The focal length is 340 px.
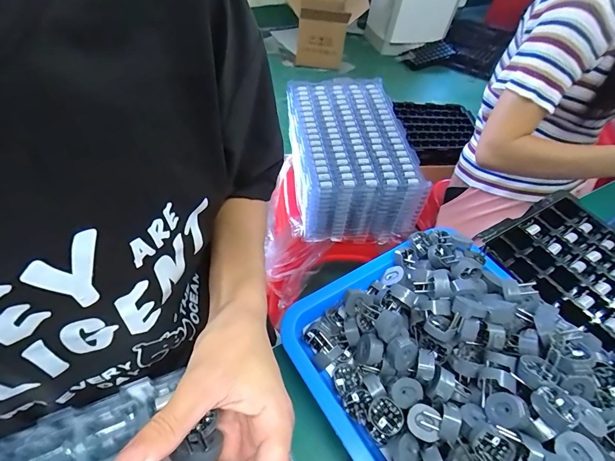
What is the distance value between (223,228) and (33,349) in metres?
0.17

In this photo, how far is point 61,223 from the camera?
16.8 cm

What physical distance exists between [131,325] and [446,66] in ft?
9.29

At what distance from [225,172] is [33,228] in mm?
148

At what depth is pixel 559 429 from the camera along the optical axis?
24.3 cm

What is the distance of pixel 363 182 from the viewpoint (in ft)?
2.11

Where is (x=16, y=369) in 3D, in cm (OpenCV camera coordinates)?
(-17.3, 8.3, 20.2)

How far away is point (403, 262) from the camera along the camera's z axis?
0.38m

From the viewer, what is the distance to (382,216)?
0.72m

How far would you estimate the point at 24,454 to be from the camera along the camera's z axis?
9.79 inches

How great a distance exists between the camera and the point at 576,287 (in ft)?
1.28

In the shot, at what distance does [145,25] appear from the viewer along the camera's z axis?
0.579 ft

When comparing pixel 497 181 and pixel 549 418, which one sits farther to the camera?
pixel 497 181

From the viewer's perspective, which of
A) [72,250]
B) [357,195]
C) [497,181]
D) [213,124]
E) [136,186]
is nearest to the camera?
[72,250]

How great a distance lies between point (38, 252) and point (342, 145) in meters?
0.61

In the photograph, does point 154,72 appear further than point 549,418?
No

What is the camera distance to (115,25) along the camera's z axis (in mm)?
165

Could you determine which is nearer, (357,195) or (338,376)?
(338,376)

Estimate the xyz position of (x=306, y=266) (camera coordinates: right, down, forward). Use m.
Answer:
(-0.003, 0.088, 0.822)

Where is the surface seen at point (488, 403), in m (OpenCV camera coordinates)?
(0.145, 0.139, 0.273)

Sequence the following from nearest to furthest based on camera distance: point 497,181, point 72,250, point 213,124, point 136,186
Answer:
point 72,250, point 136,186, point 213,124, point 497,181

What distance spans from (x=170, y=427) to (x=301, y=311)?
17.8 centimetres

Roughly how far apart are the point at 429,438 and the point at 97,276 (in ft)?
0.88
